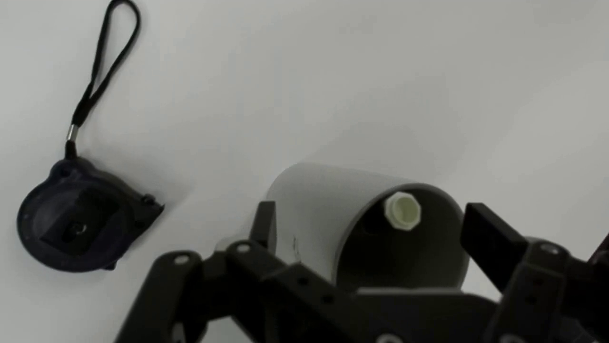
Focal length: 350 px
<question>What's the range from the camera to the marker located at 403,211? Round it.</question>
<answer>It's 6 inches away.</answer>
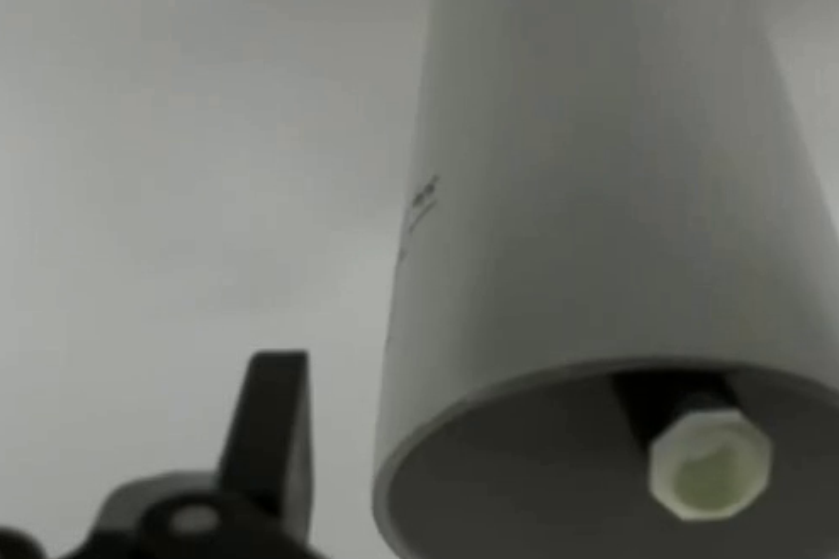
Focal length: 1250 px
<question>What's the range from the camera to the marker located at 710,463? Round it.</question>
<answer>It's 7 inches away.</answer>
